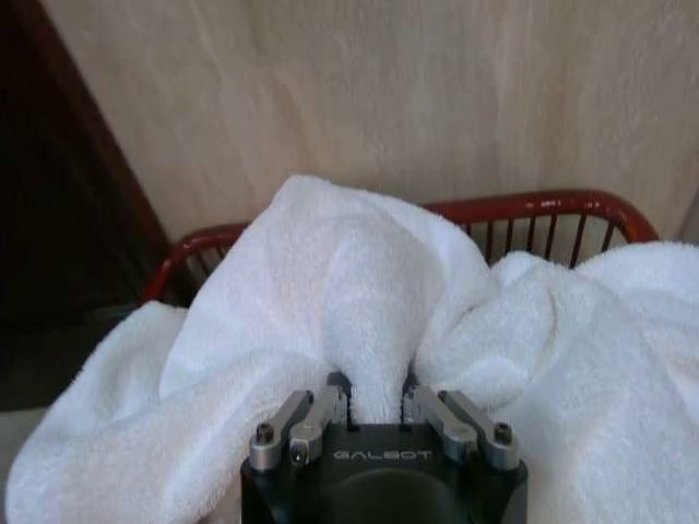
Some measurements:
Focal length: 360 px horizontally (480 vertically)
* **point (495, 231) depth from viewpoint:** 30.0 centimeters
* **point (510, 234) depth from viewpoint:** 29.5 centimeters
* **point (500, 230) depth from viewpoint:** 29.8 centimeters
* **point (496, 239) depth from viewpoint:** 30.3 centimeters
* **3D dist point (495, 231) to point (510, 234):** 1.2 centimeters
